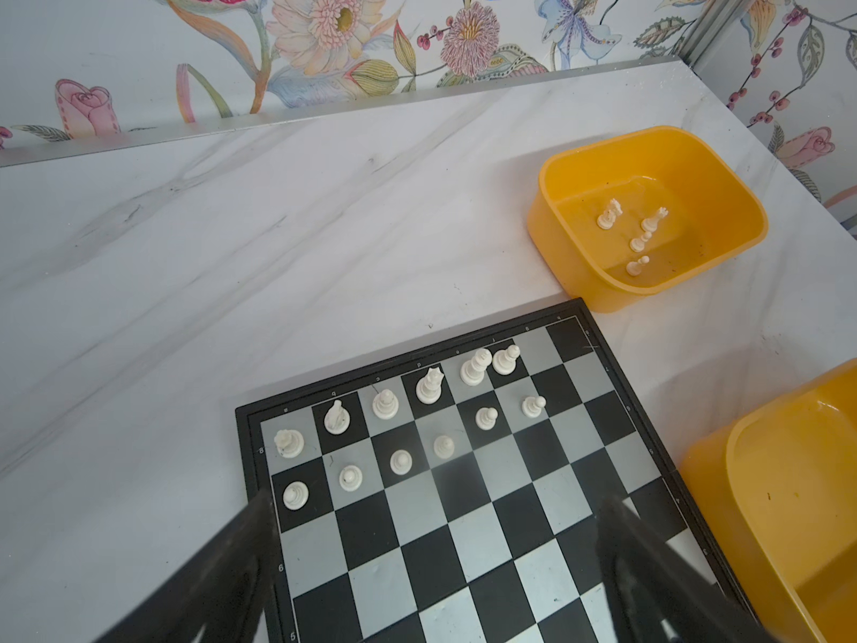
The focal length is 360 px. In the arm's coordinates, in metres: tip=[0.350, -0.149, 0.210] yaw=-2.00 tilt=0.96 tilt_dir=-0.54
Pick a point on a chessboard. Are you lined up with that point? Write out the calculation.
Chessboard: pixel (453, 552)
Spot straight below the gripper: (393, 517)
Gap right in the image ≈ 0.043 m
Gap up in the image ≈ -0.021 m
Image right, in the arm's axes = (cos(yaw), sin(yaw)) = (cos(-2.00), sin(-2.00)) = (-0.416, -0.909)
Image up, in the arm's axes = (-sin(yaw), cos(yaw)) = (0.909, -0.416)
Move = gap right × image right + gap up × image up = 0.043 × (-0.416, -0.909) + (-0.021) × (0.909, -0.416) = (-0.037, -0.030) m
New position = tip + move = (0.350, -0.149) + (-0.037, -0.030) = (0.313, -0.179) m
Length of the move = √((-0.037)² + (-0.030)²) = 0.048 m
Lined up (within 0.02 m)? 0.048 ≥ 0.02, so no
